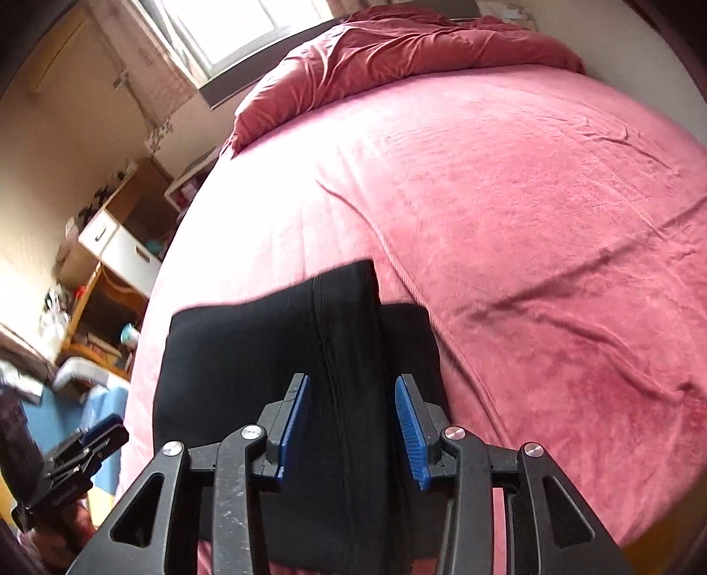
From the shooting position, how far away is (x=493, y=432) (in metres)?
0.16

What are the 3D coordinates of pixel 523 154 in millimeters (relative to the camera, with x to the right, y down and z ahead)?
(245, -219, 283)

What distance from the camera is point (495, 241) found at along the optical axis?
230mm

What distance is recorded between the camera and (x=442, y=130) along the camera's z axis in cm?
38.6

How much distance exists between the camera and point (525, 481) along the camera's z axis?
0.05 metres

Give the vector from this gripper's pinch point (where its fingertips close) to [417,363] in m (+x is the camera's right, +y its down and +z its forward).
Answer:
(0.043, 0.001, 0.047)

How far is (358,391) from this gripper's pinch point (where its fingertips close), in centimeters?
4.2

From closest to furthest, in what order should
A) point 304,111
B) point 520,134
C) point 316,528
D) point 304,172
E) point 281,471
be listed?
point 281,471 < point 316,528 < point 520,134 < point 304,172 < point 304,111

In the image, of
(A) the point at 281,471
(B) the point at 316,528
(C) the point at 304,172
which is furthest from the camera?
(C) the point at 304,172

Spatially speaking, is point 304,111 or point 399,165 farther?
point 304,111

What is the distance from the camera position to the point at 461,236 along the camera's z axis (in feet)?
0.81

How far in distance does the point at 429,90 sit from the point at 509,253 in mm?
639

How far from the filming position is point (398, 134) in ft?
1.39

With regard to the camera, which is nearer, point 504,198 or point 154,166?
point 504,198

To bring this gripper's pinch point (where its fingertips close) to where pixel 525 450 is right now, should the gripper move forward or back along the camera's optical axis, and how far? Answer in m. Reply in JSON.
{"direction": "back", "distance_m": 0.066}

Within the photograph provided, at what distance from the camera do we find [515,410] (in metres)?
0.16

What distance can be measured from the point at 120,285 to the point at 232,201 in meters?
1.04

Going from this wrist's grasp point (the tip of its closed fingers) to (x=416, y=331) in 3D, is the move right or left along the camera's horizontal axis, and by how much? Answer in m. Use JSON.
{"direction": "right", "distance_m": 0.045}

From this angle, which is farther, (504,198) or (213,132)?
(213,132)

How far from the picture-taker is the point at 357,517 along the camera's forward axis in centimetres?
12.8

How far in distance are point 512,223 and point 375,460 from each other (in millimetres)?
249

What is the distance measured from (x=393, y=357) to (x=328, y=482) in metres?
0.09

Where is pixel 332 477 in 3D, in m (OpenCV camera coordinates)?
(-0.012, 0.105, 0.146)

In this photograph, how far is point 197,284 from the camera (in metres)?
0.41

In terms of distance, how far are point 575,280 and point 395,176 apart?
268mm

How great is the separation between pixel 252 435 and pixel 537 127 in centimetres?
54.9

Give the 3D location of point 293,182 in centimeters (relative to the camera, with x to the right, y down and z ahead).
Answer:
(-10.6, -23.0, 45.4)
